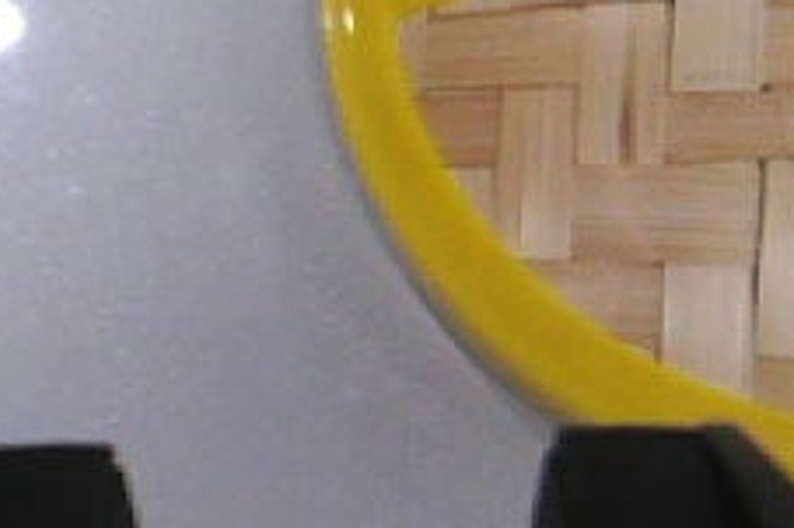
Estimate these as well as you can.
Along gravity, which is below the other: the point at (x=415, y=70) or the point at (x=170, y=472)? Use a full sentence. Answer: Of the point at (x=415, y=70) and the point at (x=170, y=472), the point at (x=170, y=472) is lower.
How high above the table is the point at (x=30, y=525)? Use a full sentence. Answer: Relative to the table, the height of the point at (x=30, y=525) is 22.6 cm.
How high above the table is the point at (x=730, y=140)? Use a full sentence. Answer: Measured up from the table, the point at (x=730, y=140) is at 3.3 cm.
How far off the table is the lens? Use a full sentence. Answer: The camera is 32.0 cm above the table.
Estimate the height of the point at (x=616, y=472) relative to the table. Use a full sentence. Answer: Measured up from the table, the point at (x=616, y=472) is at 21.6 cm.
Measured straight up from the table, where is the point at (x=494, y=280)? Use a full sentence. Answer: Measured up from the table, the point at (x=494, y=280) is at 2.2 cm.
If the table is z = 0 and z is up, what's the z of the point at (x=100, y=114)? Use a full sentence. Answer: The point at (x=100, y=114) is 0.0 cm above the table.
